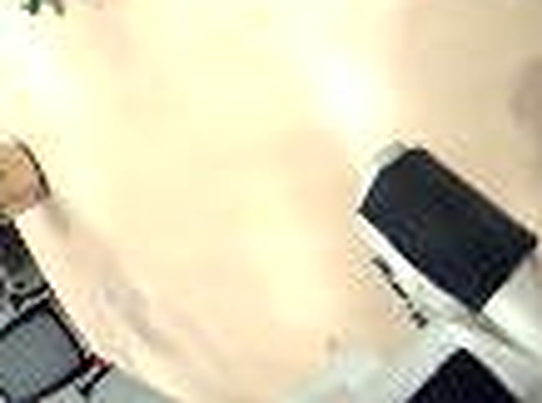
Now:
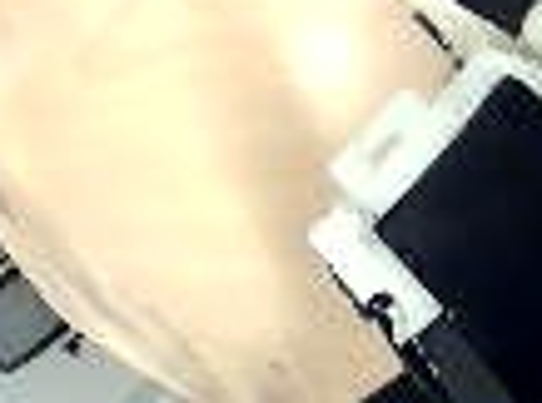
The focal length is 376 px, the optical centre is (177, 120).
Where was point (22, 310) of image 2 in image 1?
[40, 349]
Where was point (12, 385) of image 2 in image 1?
out of view
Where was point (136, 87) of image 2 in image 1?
[247, 84]
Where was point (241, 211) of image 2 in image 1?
[320, 179]
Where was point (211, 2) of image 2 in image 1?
[314, 20]
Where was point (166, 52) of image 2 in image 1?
[277, 56]
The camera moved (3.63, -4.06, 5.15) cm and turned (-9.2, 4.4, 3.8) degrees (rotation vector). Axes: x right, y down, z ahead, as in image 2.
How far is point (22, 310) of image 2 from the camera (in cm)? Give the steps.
Match in image 1: (40, 349)
Lens distortion: too large to triangulate
Estimated depth ~ 182.1 cm
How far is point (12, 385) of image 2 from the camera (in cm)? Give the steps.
Match in image 1: out of view, so can't triangulate
Estimated depth ~ 183.2 cm
